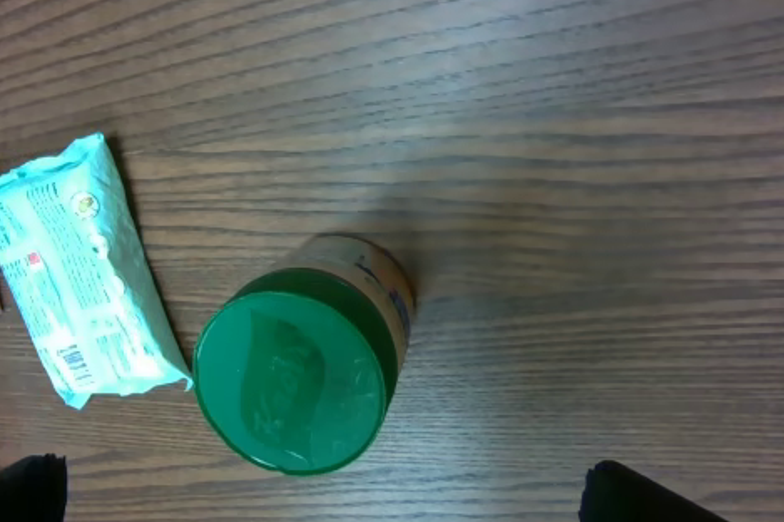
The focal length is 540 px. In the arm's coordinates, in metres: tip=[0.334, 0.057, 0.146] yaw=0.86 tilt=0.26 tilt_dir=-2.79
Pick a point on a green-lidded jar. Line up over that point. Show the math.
Green-lidded jar: pixel (300, 355)
Spot straight below the gripper: (386, 319)
Error right in the image ≈ -0.025 m
Error up in the image ≈ -0.009 m
Image right, in the arm's axes = (cos(yaw), sin(yaw)) = (cos(0.86), sin(0.86)) = (0.652, 0.758)
Image up, in the arm's axes = (-sin(yaw), cos(yaw)) = (-0.758, 0.652)
Move = error right × image right + error up × image up = -0.025 × (0.652, 0.758) + (-0.009) × (-0.758, 0.652) = (-0.009, -0.025) m
Target = tip + move = (0.334, 0.057) + (-0.009, -0.025) = (0.325, 0.032) m
Length of the move = √((-0.009)² + (-0.025)²) = 0.027 m
Lined up already (within 0.02 m)? 0.027 ≥ 0.02, so no
